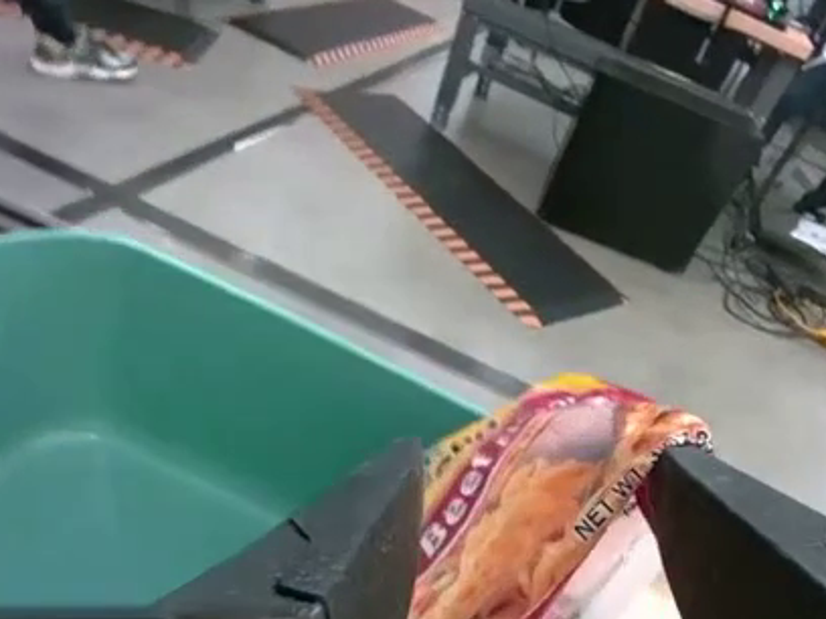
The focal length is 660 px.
### Check whether the green bin located at [88, 405] lies right of the TCP. Return a boolean.
false

### How far forward until the jaws are level with the green bin located at [88, 405]? Use cm. Roughly is fine.
11

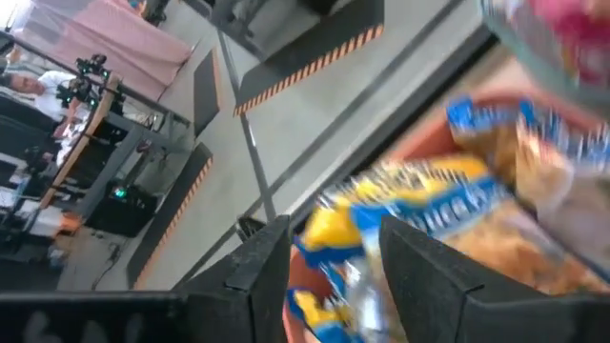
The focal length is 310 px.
### Check whether the blue-and-yellow Maruchan noodles located at [448, 214] lies right of the TCP. Return a boolean.
true

### How far forward until the jaws are level with the blue-and-yellow Maruchan noodles located at [448, 214]? Use cm. Roughly is fine.
2

